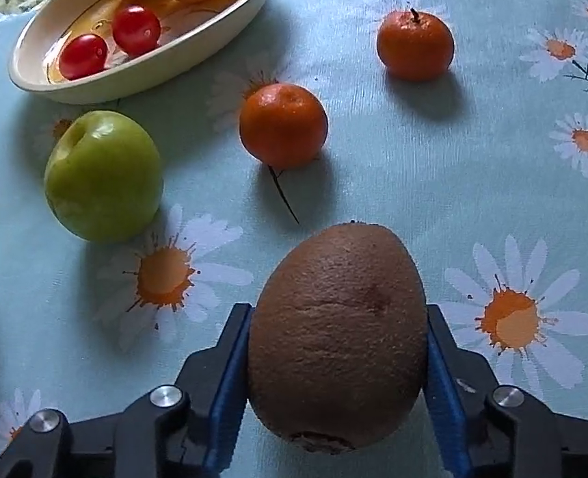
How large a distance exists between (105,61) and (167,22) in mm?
53

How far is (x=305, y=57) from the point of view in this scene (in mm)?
213

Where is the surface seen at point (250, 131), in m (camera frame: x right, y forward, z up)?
(-0.018, 0.164, 0.043)

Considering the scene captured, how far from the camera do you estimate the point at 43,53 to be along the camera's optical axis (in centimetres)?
24.6

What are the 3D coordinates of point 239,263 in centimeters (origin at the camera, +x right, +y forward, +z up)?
(-2.1, 16.3, -1.0)

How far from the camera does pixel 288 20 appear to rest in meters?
0.233

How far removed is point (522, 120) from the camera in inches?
6.82

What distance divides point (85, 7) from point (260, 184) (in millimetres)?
248

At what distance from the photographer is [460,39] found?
20.5 cm

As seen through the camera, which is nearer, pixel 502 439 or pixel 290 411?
pixel 502 439

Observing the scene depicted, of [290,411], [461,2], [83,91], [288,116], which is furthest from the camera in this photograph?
[461,2]

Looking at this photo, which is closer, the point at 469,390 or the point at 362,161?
the point at 469,390

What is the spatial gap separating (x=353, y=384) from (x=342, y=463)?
0.050m

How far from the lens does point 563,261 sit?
0.457 ft

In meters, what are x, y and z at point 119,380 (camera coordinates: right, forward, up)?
(-0.068, 0.147, -0.055)

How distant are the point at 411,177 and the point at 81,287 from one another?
0.151 m

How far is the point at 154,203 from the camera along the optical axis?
0.534 ft

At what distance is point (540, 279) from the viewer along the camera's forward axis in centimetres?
13.8

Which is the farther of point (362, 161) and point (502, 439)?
point (362, 161)

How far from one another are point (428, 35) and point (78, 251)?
0.629ft

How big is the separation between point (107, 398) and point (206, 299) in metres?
0.057

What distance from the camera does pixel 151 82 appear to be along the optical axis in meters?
0.202

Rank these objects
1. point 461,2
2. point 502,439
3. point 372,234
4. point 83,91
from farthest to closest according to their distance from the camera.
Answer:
point 461,2 → point 83,91 → point 372,234 → point 502,439
